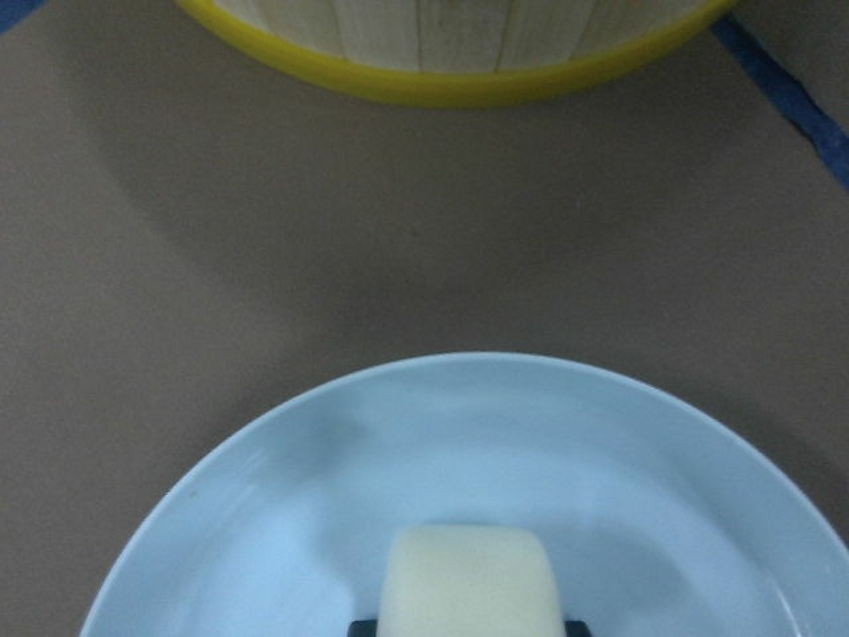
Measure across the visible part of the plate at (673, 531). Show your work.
True size ~ 13.6 cm
Edges: (169, 495), (800, 495)
Size in the image = 800 - 169 = 631 px
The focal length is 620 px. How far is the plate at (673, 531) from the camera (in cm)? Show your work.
Depth = focal length * true size / size in the image = 620 * 13.6 / 631 = 13.4 cm
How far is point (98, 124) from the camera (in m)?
0.16
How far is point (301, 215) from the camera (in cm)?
15.9
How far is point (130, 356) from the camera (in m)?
0.16
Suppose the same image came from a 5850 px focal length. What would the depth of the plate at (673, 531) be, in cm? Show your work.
Depth = focal length * true size / size in the image = 5850 * 13.6 / 631 = 126.1 cm
